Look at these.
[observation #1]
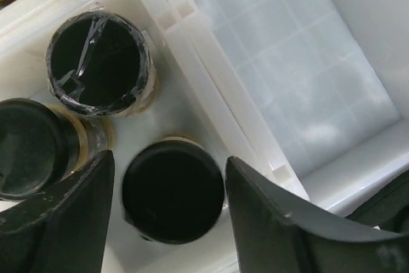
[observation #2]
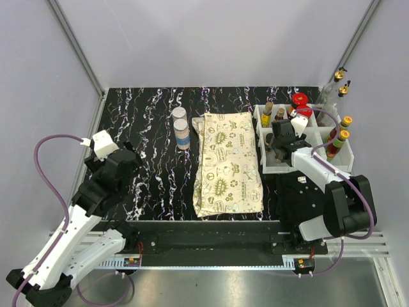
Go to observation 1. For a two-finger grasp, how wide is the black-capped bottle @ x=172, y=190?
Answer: Edge to edge, the black-capped bottle @ x=172, y=190 spans 3.9 cm.
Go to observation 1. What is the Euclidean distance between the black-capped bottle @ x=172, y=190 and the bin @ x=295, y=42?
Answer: The distance of the black-capped bottle @ x=172, y=190 from the bin @ x=295, y=42 is about 15.6 cm.
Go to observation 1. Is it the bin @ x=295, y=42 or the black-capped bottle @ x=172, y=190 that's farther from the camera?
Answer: Out of the bin @ x=295, y=42 and the black-capped bottle @ x=172, y=190, the one further from the camera is the bin.
